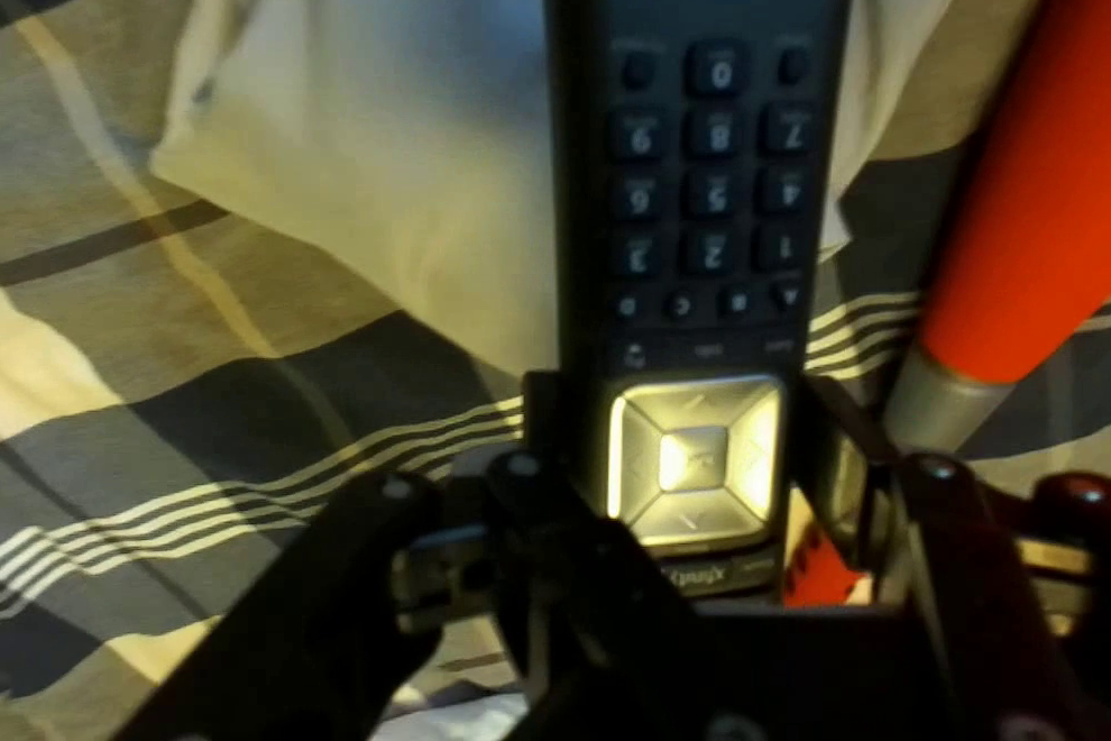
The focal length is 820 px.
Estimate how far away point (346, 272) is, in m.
0.325
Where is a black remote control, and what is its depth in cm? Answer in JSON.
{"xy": [694, 15], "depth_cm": 12.7}
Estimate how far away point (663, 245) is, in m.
0.137
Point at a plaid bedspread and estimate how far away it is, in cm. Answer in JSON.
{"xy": [106, 374], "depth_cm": 35.9}
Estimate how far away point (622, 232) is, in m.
0.135
